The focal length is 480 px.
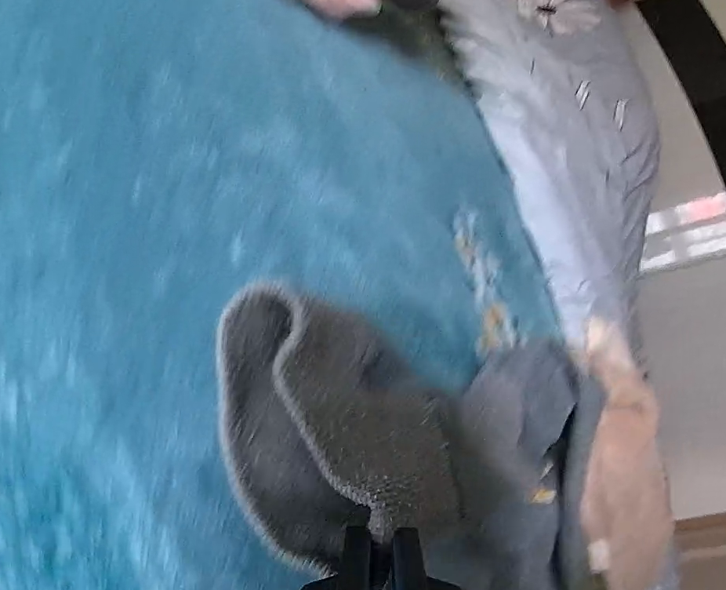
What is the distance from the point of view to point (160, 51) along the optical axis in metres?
0.181

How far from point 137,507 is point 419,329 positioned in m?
0.200

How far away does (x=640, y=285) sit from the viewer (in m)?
1.630

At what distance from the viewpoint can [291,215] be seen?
21.8cm

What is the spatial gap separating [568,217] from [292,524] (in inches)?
25.04

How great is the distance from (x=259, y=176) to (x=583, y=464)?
27.5 centimetres

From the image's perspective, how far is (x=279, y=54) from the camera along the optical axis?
0.261 m

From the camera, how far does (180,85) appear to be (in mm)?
185

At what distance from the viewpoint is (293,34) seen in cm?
28.5

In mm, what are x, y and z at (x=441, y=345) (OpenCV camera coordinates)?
(50, 32, 304)

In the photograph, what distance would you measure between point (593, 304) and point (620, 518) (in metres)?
0.309

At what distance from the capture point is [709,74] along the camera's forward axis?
2541 mm

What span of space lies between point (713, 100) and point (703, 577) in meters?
3.369

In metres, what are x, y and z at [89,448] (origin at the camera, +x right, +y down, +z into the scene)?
(-0.073, 0.036, 0.108)

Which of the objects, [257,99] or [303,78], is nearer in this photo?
[257,99]

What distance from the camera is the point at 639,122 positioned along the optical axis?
90.7 centimetres

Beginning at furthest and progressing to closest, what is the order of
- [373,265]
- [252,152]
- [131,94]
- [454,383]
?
[454,383] → [373,265] → [252,152] → [131,94]

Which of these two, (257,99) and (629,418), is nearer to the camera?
(257,99)

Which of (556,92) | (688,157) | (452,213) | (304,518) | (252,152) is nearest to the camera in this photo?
(304,518)

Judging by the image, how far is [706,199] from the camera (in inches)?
56.98

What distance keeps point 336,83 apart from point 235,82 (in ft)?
0.361

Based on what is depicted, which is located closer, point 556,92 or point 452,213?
point 452,213

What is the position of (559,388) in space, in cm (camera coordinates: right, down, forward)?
(11.7, 5.2, 26.7)
